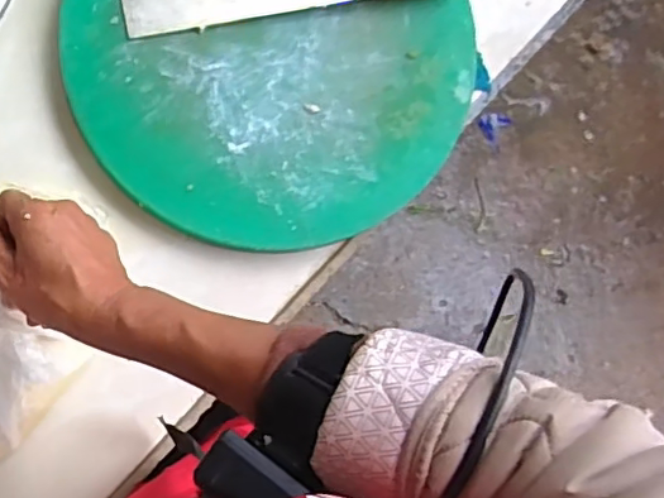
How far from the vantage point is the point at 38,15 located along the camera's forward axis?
670 millimetres

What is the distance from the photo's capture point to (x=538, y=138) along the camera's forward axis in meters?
1.717

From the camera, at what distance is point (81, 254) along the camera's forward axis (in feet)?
1.296

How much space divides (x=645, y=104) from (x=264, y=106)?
1298 mm

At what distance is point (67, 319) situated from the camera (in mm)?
380

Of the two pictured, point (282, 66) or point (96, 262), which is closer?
point (96, 262)

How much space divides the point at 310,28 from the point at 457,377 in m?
0.508

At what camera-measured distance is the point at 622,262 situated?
1.738 metres

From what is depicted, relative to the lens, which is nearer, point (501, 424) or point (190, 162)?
point (501, 424)

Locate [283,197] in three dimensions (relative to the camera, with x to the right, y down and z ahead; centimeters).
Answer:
(-5.4, -4.9, 71.4)

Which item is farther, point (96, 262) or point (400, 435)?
point (96, 262)

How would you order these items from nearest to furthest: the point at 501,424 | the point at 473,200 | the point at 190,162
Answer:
the point at 501,424 < the point at 190,162 < the point at 473,200

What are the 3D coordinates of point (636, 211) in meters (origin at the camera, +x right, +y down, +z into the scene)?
(0.613, -0.066, 1.771)

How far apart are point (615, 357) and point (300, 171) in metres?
1.169

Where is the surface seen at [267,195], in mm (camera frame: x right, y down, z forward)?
(-69, -51, 707)

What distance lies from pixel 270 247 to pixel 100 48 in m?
0.257

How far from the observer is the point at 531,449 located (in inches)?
12.27

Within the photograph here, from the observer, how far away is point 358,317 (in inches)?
58.53

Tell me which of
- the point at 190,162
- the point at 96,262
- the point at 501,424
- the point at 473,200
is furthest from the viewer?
the point at 473,200

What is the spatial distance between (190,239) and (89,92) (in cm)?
17.4

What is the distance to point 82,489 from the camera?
0.627 m

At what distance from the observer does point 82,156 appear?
673 millimetres

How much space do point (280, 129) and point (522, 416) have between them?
46.5 cm
